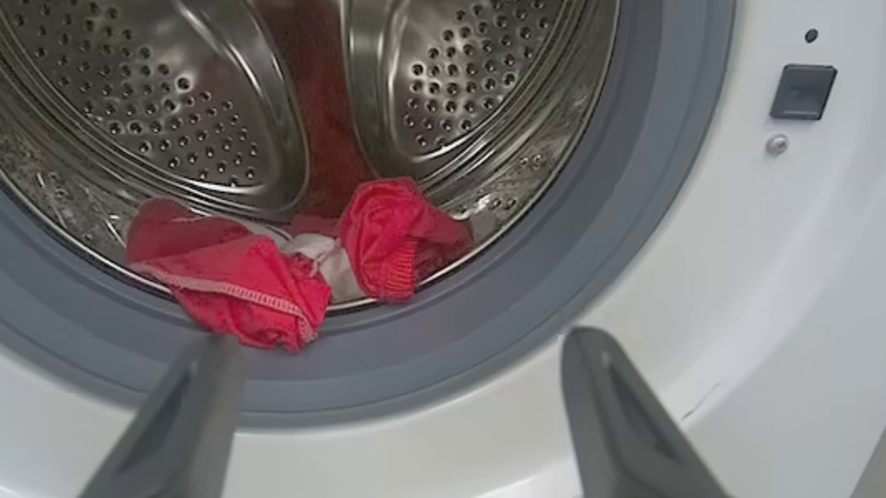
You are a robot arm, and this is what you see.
Measured across, the red garment near x=402, y=239 comes to 5.8 cm.
The camera is separated from the red garment near x=402, y=239 by 41.8 cm.
